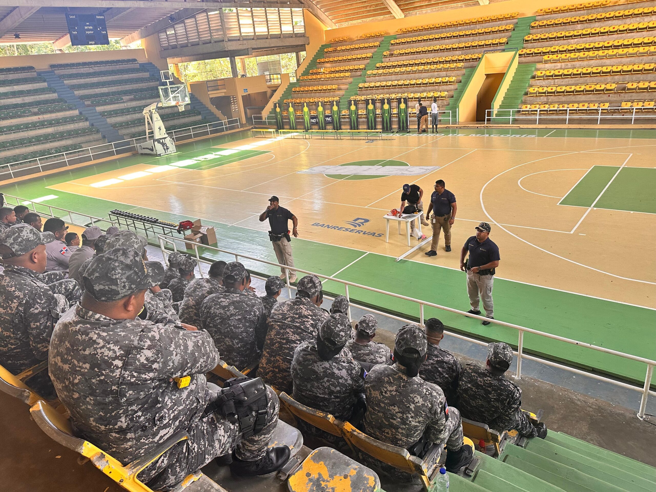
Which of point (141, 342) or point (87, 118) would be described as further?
point (87, 118)

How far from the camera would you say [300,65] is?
37.8 m

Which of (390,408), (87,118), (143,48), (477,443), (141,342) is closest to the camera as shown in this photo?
(141,342)

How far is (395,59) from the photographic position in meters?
32.6

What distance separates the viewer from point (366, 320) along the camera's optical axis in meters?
4.21

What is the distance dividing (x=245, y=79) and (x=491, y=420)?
115 ft

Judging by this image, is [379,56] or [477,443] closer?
[477,443]

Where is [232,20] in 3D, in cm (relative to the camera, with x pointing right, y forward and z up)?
(-714, 3297, 1692)

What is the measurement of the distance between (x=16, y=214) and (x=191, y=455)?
919cm

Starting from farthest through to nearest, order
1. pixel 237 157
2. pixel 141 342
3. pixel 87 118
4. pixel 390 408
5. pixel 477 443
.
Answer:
pixel 87 118, pixel 237 157, pixel 477 443, pixel 390 408, pixel 141 342

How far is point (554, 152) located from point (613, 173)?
359 centimetres

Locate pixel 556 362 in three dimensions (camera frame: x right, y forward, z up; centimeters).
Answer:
(318, 610, -162)

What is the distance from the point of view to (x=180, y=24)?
35.6m

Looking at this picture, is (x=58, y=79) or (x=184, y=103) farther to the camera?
(x=58, y=79)

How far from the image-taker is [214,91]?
3491 centimetres

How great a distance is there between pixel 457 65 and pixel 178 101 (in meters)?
17.8

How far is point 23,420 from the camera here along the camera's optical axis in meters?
3.02

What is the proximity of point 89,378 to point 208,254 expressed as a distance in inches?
361

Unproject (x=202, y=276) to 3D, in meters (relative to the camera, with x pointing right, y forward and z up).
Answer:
(-2.44, 8.56, -0.59)

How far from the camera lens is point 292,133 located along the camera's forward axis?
30734 millimetres

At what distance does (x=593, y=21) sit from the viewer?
84.5 feet

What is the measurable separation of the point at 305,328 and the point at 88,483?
220cm

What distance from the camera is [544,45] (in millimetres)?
26594
